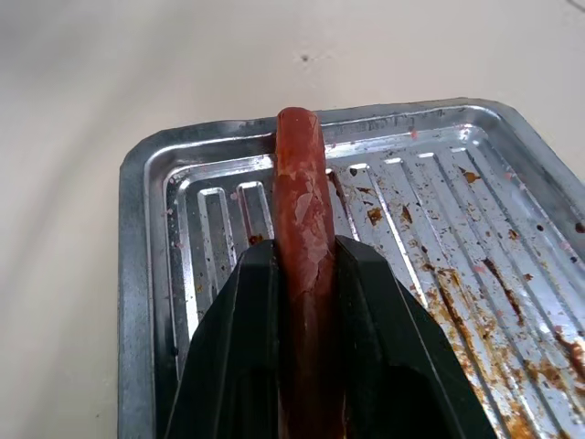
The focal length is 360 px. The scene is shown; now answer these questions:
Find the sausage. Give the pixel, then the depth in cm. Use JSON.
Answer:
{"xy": [302, 200], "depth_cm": 9.5}

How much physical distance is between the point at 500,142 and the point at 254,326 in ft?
0.384

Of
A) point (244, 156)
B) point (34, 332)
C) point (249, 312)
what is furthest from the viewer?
point (244, 156)

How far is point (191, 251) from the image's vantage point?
105 millimetres

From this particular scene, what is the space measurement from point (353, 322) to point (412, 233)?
0.054 metres

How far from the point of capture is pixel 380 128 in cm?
13.0

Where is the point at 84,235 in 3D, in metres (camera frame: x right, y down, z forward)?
(-0.064, 0.005, 0.113)

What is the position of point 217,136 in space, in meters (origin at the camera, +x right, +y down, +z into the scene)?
(-0.023, -0.027, 0.118)

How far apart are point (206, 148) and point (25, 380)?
3.22 inches

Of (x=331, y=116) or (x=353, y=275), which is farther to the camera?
(x=331, y=116)

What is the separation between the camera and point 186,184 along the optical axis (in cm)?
11.7

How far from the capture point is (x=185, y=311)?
95 millimetres

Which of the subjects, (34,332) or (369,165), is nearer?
(34,332)

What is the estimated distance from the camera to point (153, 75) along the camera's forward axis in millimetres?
151

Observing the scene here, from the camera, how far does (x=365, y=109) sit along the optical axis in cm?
13.1

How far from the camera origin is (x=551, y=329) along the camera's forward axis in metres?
0.099

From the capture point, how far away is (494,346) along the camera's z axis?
98 mm

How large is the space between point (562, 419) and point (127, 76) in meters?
0.186
